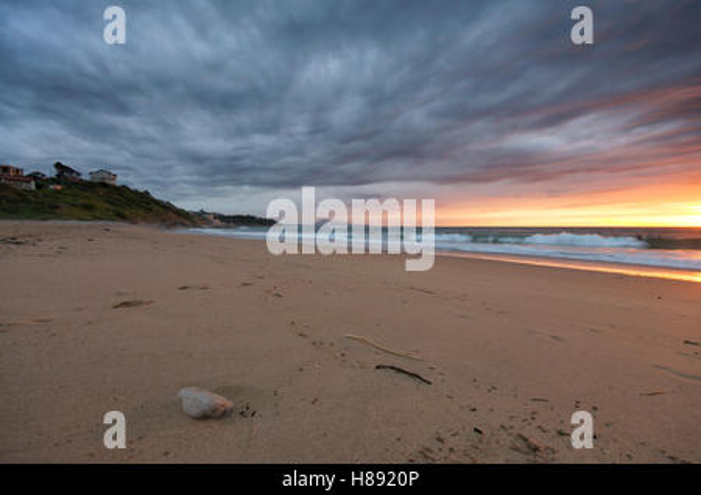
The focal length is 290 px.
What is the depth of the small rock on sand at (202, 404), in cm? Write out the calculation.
Edges: (177, 393), (233, 407)
Physical span ≈ 33.3 cm
Apparent span = √((233 - 177)² + (407 - 393)²) = 58 px
Distance = focal length × physical span / apparent span = 290 × 33.3 / 58 = 166.5 cm
